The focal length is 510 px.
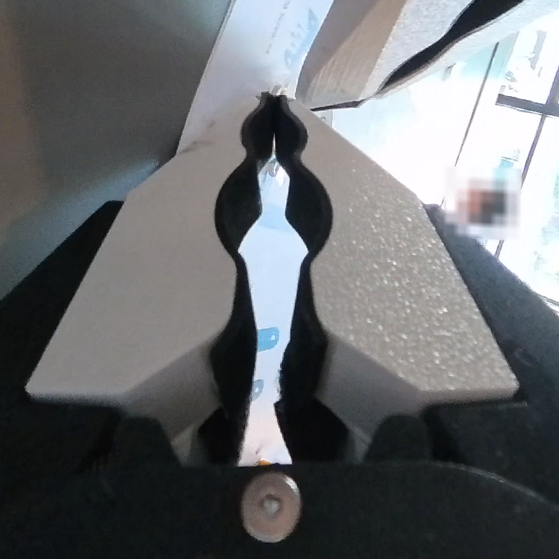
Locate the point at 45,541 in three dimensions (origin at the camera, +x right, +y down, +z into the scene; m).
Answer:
(-0.022, 0.023, 0.056)

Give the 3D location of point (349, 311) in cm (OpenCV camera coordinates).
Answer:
(1.0, 0.3, 7.8)

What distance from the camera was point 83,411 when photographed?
0.068 meters

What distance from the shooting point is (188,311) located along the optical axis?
0.079 meters

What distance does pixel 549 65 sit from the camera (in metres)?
3.200

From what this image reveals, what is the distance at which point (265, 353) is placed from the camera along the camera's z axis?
20.1cm

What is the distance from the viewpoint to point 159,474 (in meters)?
0.060

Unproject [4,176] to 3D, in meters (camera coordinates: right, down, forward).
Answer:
(-0.047, -0.018, 0.084)

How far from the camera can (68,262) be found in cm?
8.5

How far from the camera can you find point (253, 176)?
0.108 metres

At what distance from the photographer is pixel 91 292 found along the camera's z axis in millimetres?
81

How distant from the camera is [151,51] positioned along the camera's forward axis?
98 millimetres
